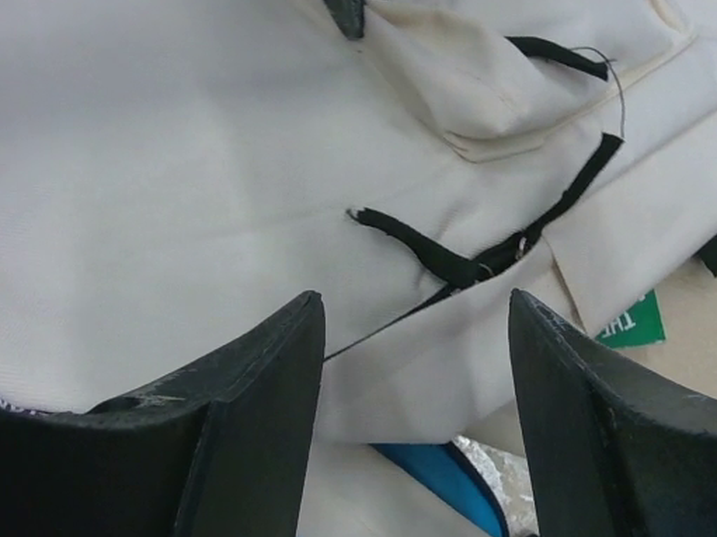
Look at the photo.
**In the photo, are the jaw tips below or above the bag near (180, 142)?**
below

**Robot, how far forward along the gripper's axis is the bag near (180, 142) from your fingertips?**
2.6 inches

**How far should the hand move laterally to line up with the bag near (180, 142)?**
3.3 inches left

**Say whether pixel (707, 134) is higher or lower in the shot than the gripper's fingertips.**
higher

